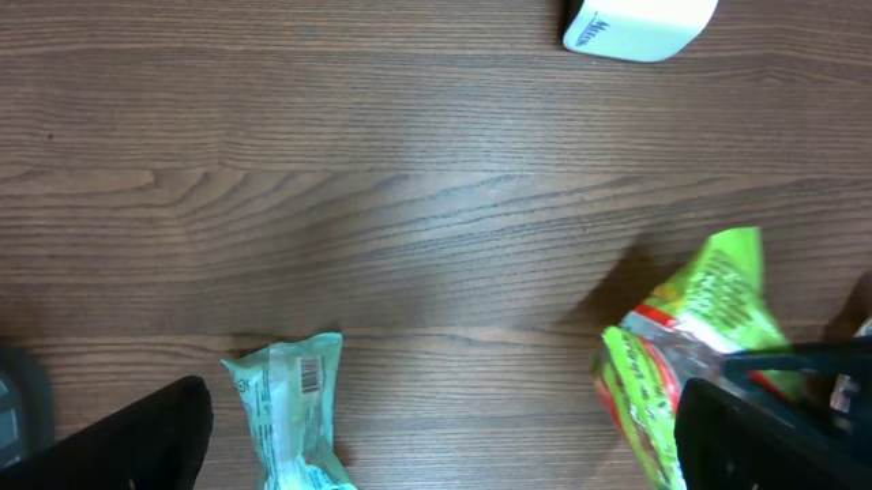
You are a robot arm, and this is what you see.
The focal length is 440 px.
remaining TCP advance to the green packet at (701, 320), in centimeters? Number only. 15.1
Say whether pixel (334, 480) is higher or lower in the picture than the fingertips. lower
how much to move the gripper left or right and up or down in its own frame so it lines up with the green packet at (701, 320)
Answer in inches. 6.3 right, then 3.4 down
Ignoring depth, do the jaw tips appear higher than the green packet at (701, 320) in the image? no
